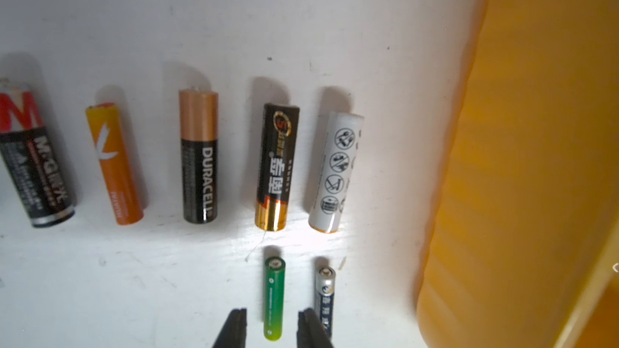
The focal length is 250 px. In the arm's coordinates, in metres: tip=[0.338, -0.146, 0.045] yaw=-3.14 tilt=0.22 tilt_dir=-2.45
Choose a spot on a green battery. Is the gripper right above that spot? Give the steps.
Green battery: pixel (274, 286)
Spot straight below the gripper: (265, 274)
Gap right in the picture ≈ 0.004 m
Gap up in the picture ≈ -0.007 m
Picture right, in the arm's axes = (cos(yaw), sin(yaw)) = (cos(-3.14), sin(-3.14)) = (-1.000, -0.002)
Picture up, in the arm's axes = (-sin(yaw), cos(yaw)) = (0.002, -1.000)
Move = gap right * picture right + gap up * picture up = 0.004 * (-1.000, -0.002) + (-0.007) * (0.002, -1.000) = (-0.004, 0.007) m
Goal = tip + move = (0.338, -0.146) + (-0.004, 0.007) = (0.334, -0.139) m
Length of the move = sqrt((-0.004)^2 + 0.007^2) = 0.008 m
Lined up (within 0.02 m)? 0.008 < 0.02, so yes
